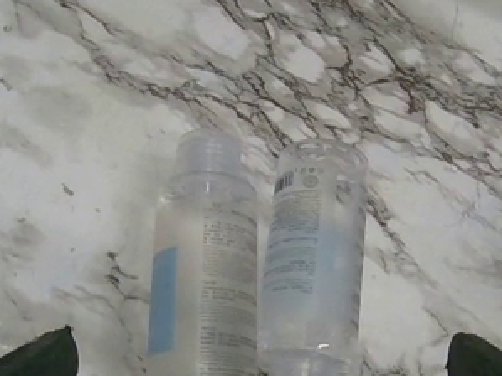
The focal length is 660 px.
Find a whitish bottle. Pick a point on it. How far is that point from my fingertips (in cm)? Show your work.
Where the fingertips would meet: at (261, 348), depth ≈ 14.9 cm
Whitish bottle: at (202, 333), depth ≈ 23.1 cm
Ahead = object depth − fingertip depth = 23.1 − 14.9 = 8.2 cm
Right of the fingertips ≈ -2.4 cm
Down from the fingertips ≈ 0.5 cm
Distance = √(ahead² + right² + down²) = √(8.2² + (-2.4)² + 0.5²) = 8.6 cm
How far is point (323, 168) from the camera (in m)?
0.273
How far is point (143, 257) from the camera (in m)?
0.274
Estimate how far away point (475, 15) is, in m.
0.401
